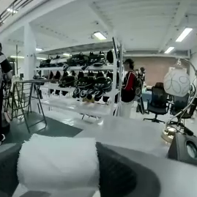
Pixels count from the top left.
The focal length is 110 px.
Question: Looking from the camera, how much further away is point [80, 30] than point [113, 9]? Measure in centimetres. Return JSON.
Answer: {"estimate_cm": 103}

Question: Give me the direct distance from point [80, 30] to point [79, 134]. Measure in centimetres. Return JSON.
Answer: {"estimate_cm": 368}

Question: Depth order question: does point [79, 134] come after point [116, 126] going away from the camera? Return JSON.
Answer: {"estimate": false}

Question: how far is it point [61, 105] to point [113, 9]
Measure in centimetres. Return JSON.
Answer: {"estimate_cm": 254}

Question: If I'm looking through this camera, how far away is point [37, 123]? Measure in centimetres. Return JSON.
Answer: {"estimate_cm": 197}

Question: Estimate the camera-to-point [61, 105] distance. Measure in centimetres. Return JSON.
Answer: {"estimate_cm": 220}

